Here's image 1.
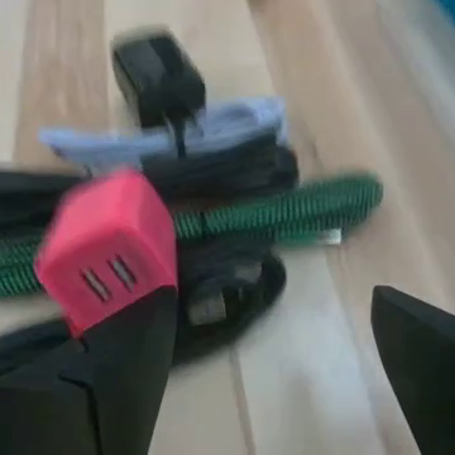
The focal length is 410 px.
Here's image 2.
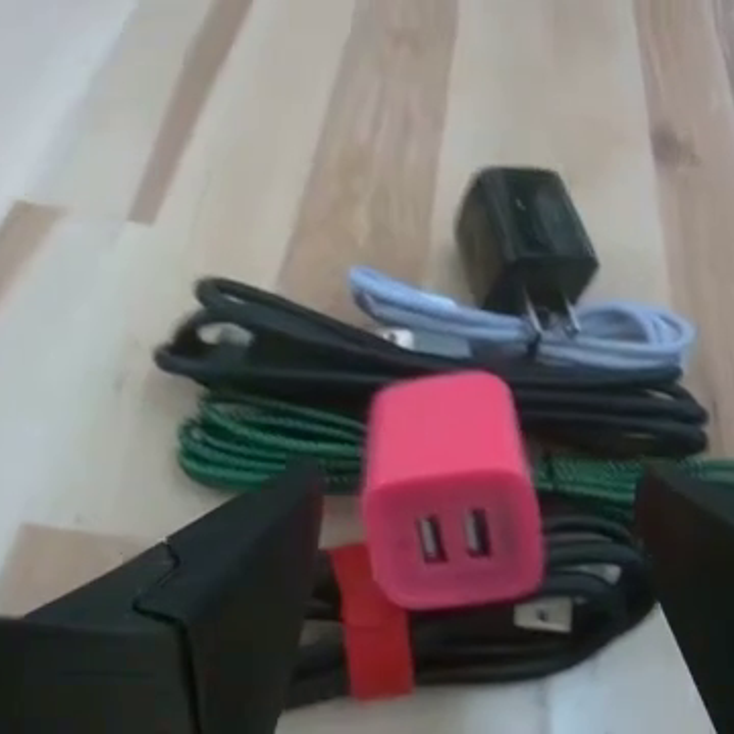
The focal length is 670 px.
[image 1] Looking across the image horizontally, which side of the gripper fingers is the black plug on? Left.
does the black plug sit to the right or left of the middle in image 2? Right.
